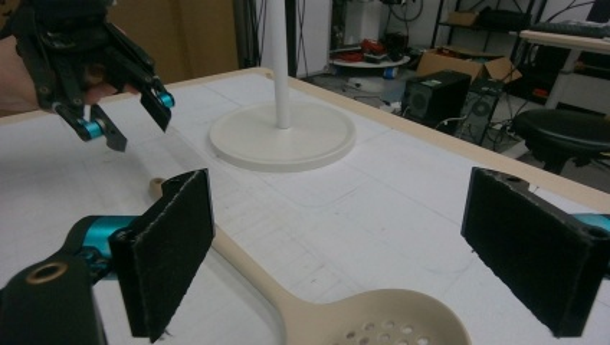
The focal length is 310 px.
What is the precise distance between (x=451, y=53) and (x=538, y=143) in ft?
6.123

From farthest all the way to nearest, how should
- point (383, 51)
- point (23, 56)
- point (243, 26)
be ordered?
point (383, 51) → point (243, 26) → point (23, 56)

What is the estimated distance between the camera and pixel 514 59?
7.990 feet

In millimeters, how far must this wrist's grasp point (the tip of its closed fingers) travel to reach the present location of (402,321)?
140

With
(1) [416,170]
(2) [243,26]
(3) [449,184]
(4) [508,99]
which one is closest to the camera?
(3) [449,184]

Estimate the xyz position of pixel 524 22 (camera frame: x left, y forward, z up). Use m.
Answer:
(-1.687, 2.383, 1.151)

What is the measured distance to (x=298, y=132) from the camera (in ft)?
1.437

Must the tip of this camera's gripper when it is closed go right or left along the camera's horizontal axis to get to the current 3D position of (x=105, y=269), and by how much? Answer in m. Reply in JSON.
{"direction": "left", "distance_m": 0.050}

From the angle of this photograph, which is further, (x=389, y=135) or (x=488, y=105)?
(x=488, y=105)

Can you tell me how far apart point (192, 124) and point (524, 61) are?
9.152 feet

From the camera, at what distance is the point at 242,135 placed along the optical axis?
427 millimetres

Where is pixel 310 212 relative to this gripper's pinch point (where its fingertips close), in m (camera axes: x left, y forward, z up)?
(0.004, 0.201, -0.034)

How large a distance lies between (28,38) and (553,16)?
3024 millimetres

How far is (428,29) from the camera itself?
9.877 ft

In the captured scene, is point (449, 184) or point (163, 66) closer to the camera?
point (449, 184)

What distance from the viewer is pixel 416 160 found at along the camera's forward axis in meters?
0.400

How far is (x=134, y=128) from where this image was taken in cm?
47.0

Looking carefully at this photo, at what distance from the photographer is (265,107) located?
1.703 ft

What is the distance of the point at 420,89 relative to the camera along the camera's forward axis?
1590mm

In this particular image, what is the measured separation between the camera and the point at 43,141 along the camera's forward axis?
434mm

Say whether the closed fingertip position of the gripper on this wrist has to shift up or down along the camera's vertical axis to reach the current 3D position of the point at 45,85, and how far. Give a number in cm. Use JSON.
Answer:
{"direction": "up", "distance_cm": 7.4}

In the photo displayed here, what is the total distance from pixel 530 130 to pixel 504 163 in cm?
74.9

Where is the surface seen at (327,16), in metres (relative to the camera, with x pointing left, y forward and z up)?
(-0.181, 2.516, 1.255)

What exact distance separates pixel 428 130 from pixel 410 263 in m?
0.283

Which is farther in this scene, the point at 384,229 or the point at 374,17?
the point at 374,17

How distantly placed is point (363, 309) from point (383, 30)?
3.467 metres

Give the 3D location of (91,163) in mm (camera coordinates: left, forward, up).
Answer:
(265, 386, 11)
